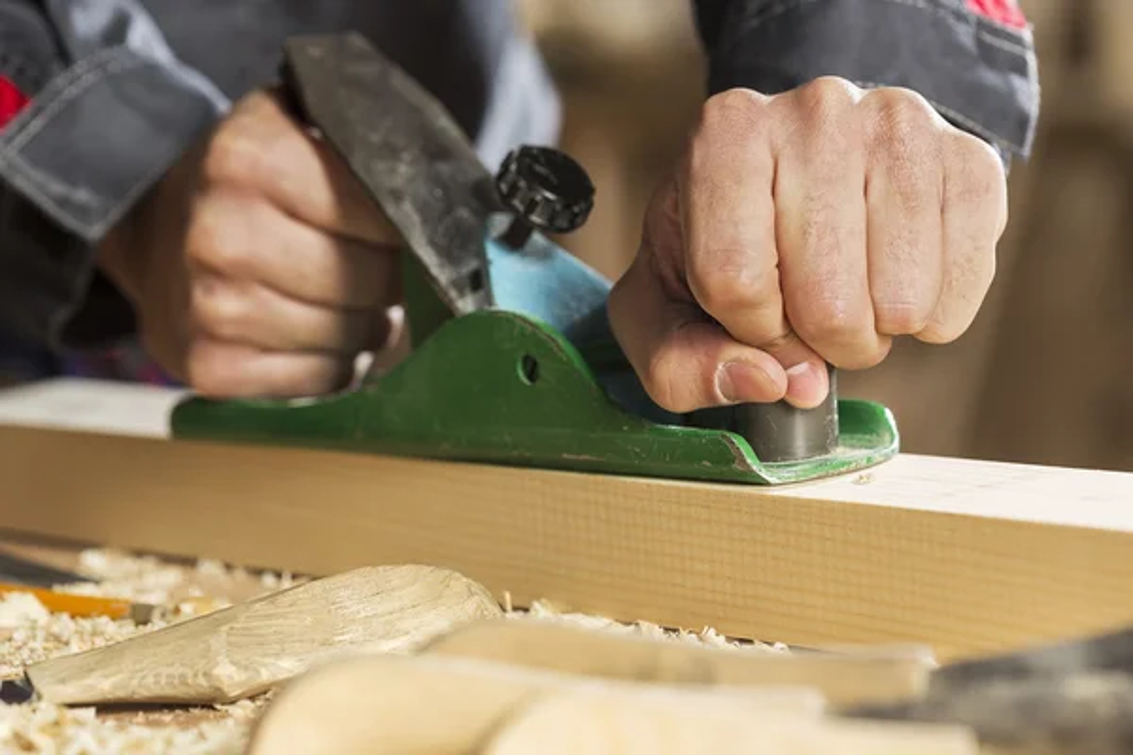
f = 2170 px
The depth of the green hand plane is fifty-six centimetres.
